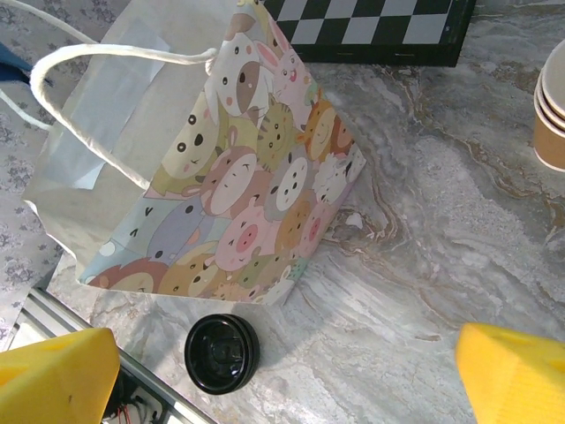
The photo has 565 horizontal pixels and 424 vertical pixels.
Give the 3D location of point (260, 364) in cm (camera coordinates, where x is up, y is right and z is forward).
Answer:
(-18.5, -2.8, 41.9)

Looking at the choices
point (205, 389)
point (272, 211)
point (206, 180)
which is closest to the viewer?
point (206, 180)

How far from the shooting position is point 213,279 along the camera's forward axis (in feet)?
0.937

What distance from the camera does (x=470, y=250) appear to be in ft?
1.156

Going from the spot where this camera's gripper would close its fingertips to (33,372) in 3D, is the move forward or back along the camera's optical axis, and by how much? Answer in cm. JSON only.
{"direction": "back", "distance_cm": 2.6}

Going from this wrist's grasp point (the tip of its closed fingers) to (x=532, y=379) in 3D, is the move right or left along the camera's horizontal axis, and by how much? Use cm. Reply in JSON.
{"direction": "right", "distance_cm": 4.8}

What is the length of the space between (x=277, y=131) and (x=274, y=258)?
0.434 feet

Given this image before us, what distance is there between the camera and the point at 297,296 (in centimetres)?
42.2

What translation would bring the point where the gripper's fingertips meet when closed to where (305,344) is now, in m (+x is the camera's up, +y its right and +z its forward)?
(-0.119, 0.025, 0.308)

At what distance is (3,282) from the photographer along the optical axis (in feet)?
2.056

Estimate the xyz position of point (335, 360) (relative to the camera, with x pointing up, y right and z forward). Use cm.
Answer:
(-16.5, 5.8, 38.1)

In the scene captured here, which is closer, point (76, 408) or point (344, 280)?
point (76, 408)

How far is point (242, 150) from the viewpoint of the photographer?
9.29 inches

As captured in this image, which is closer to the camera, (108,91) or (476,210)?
(108,91)

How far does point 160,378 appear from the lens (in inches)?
18.83

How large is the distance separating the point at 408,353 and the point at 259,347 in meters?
0.168

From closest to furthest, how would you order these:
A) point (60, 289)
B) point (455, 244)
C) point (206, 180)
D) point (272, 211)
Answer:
point (206, 180)
point (272, 211)
point (455, 244)
point (60, 289)

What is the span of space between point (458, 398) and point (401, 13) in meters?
0.432

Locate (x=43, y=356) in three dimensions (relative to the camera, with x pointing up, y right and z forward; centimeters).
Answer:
(-3.1, -5.1, 7.3)

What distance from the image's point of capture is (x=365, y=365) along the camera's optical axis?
0.367 m

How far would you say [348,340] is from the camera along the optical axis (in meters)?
0.382

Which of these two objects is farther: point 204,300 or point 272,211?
point 204,300

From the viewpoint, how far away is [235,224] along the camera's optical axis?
0.878 ft

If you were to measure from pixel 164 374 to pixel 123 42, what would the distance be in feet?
1.363

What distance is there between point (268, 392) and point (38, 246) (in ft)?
1.791

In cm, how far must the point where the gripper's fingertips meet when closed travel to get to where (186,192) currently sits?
14.4
